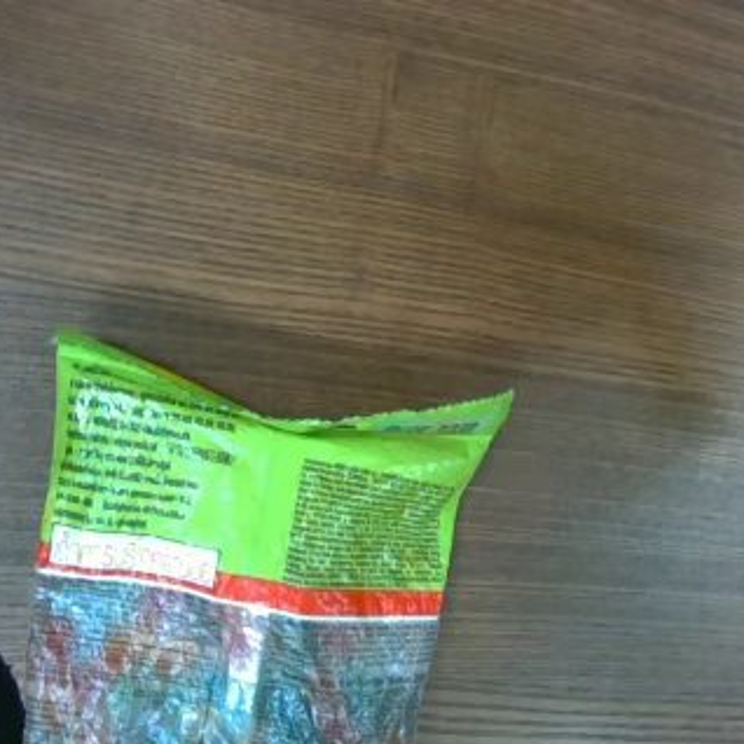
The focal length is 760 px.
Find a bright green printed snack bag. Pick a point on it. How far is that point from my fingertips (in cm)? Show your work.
Where the fingertips would meet: pixel (394, 692), depth ≈ 9.5 cm
Bright green printed snack bag: pixel (246, 529), depth ≈ 22.9 cm
Ahead = object depth - fingertip depth = 22.9 - 9.5 = 13.4 cm
Right of the fingertips ≈ -4.6 cm
Down from the fingertips ≈ -0.2 cm
Distance = √(ahead² + right² + down²) = √(13.4² + (-4.6)² + (-0.2)²) = 14.2 cm
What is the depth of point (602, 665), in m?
0.299
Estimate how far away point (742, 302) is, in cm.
30.7
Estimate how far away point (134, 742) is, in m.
0.230
